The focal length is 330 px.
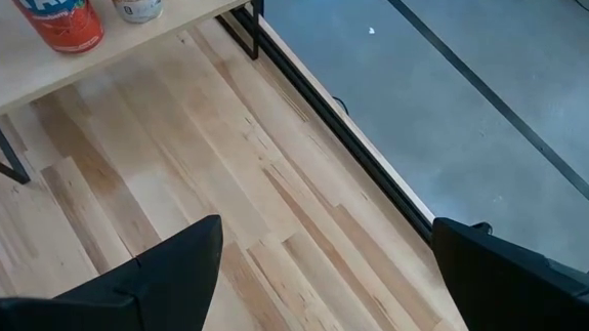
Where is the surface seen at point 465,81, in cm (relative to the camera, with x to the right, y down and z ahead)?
(94.1, -46.2, 179.5)

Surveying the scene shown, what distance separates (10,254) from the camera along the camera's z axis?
0.445 meters

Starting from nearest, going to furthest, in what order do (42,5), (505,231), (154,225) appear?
(42,5) < (154,225) < (505,231)

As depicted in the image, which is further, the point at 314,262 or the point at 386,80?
the point at 386,80

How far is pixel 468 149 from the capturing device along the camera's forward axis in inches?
64.11

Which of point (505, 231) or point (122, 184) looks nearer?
point (122, 184)

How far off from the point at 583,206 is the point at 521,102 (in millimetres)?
610

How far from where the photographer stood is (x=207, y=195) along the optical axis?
50.7 centimetres

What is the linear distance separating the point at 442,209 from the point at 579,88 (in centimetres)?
124.3

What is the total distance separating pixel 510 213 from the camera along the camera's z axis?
151.8cm

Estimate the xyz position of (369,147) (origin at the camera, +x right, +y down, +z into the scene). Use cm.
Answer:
(12.7, -3.1, 56.0)

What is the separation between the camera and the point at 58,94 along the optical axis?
542 millimetres

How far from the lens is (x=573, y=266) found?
1.452 metres

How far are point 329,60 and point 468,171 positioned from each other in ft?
2.932

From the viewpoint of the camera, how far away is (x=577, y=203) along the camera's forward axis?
1.579 metres

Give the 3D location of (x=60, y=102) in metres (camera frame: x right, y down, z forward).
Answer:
(-0.373, -0.099, 0.537)

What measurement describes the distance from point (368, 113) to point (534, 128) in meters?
0.923

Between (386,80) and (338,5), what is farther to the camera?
(338,5)

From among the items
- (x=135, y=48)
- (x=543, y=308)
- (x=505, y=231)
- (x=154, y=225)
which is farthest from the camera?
(x=505, y=231)

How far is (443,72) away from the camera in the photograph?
5.898 feet

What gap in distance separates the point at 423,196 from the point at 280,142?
1147mm

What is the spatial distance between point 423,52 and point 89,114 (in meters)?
1.759

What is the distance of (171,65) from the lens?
0.588 meters
